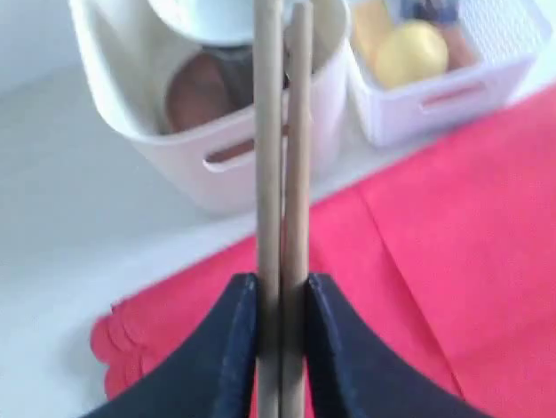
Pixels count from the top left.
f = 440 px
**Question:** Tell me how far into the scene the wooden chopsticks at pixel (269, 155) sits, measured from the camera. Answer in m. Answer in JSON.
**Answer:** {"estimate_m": 0.102}

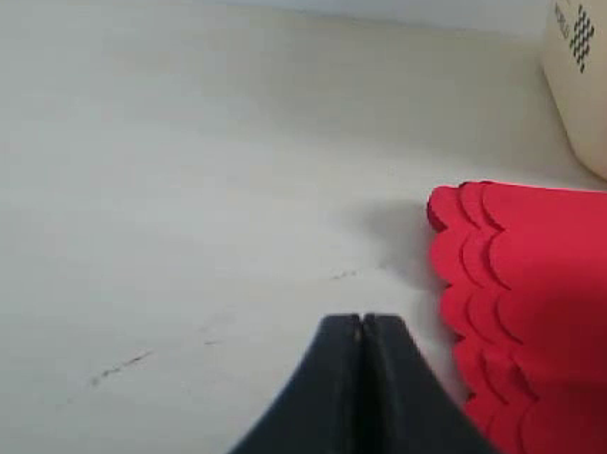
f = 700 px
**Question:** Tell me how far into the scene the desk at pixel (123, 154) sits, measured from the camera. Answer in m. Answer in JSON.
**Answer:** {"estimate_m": 0.463}

